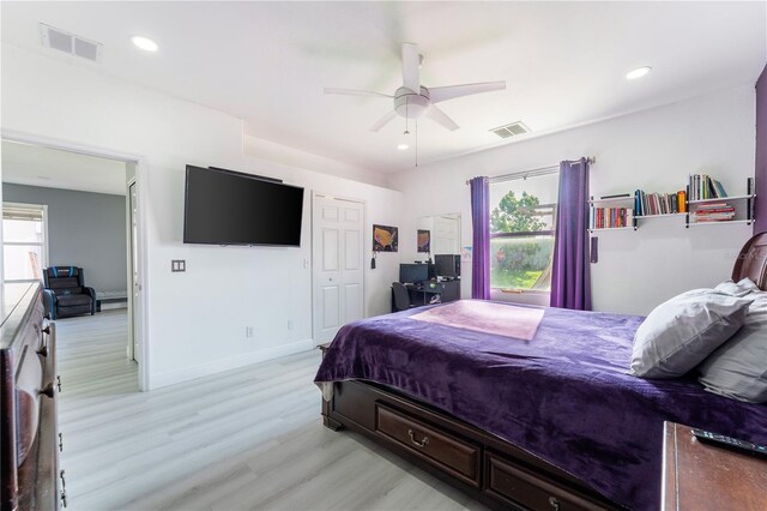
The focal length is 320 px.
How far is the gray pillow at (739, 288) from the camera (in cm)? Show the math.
Edge pixels: (714, 290), (756, 285)
Real span ≈ 25.9 cm
Span in pixels = √((756 − 714)² + (290 − 285)²) = 42 px
Depth = focal length × real span ÷ span in pixels = 320 × 25.9 ÷ 42 = 197.3 cm
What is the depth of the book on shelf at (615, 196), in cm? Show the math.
Edge pixels: (599, 199), (631, 196)
Real span ≈ 34.2 cm
Span in pixels = √((631 − 599)² + (199 − 196)²) = 32 px
Depth = focal length × real span ÷ span in pixels = 320 × 34.2 ÷ 32 = 342.0 cm
